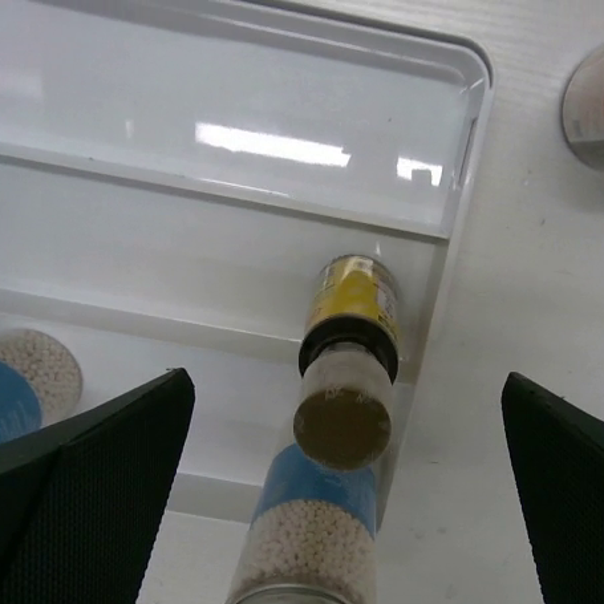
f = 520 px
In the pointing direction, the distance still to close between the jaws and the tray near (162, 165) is 15.2 centimetres.
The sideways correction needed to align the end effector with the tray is 10.1 centimetres left.
